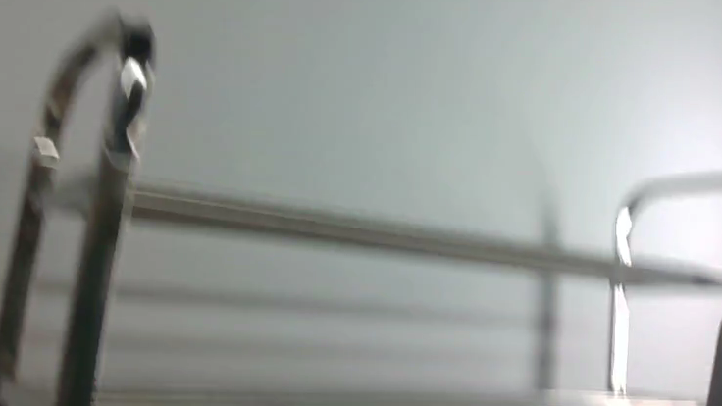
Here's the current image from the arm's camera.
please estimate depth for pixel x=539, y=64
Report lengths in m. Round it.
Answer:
approximately 1.08 m
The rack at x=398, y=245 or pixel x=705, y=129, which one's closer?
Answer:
the rack at x=398, y=245
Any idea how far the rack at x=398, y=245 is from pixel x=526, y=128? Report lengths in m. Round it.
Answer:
approximately 0.38 m
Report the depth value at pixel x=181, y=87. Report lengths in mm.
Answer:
approximately 847 mm
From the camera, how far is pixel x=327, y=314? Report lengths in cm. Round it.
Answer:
approximately 88 cm
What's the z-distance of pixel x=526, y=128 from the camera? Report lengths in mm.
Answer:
approximately 1060 mm
